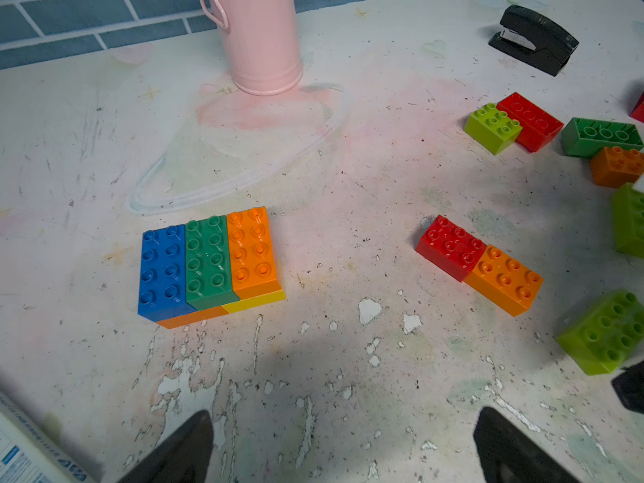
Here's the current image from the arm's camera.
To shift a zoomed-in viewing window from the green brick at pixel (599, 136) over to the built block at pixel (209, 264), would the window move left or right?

Left.

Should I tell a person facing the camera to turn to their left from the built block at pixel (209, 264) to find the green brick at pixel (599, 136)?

Yes.

